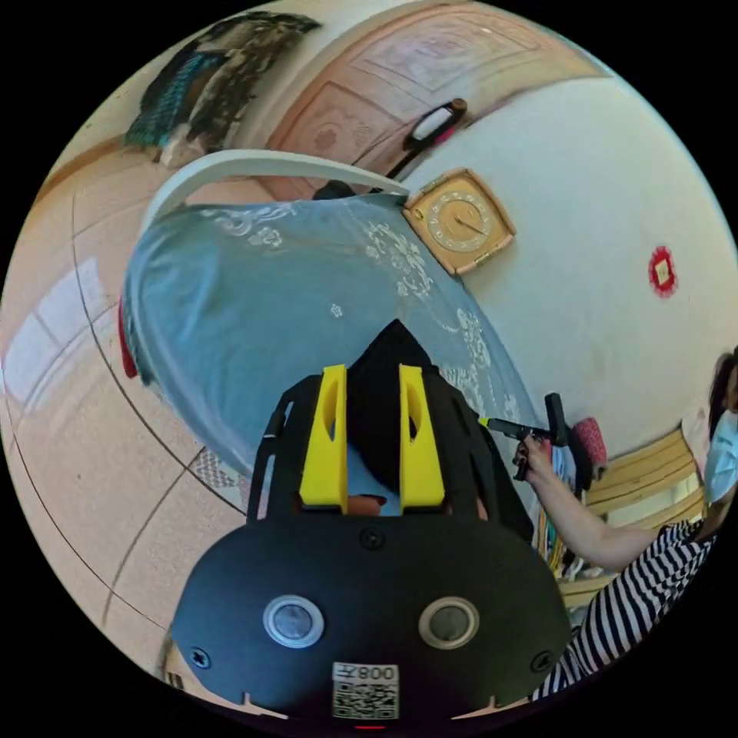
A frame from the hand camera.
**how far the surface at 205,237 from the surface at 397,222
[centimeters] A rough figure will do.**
67 centimeters

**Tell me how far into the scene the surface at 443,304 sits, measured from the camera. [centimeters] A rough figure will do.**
64 centimeters

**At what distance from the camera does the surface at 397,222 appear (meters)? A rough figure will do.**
0.66 meters

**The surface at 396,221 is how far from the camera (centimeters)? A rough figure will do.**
65 centimeters

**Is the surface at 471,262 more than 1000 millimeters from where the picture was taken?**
No

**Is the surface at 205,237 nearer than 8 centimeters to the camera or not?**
No

